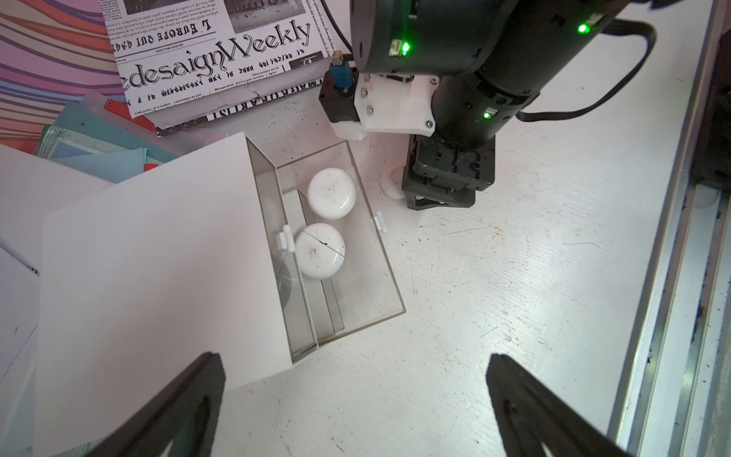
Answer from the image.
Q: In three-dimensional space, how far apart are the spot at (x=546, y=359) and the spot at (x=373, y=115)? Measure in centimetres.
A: About 27.5 centimetres.
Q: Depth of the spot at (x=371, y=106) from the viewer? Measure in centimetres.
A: Somewhere near 21.0 centimetres.
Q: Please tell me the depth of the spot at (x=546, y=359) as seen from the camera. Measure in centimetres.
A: The camera is 25.2 centimetres from the spot at (x=546, y=359).
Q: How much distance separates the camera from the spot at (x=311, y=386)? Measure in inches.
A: 10.7 inches, roughly.
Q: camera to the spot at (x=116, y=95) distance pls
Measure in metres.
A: 0.374 metres.
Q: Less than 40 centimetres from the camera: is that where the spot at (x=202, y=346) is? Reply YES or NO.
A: YES
